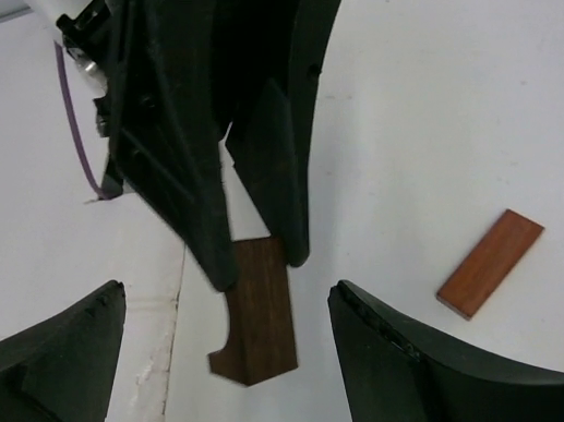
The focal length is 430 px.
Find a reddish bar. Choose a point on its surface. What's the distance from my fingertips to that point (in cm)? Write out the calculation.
Where the fingertips would meet: at (226, 293), depth ≈ 14.9 cm
Reddish bar: at (490, 263), depth ≈ 31.5 cm
Ahead = object depth − fingertip depth = 31.5 − 14.9 = 16.6 cm
Right of the fingertips ≈ 19.3 cm
Down from the fingertips ≈ 0.5 cm
Total distance = √(ahead² + right² + down²) = √(16.6² + 19.3² + 0.5²) = 25.5 cm
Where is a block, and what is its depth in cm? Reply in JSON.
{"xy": [260, 321], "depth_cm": 17.7}
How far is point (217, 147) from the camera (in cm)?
15.6
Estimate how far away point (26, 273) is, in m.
0.499
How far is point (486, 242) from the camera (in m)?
0.322
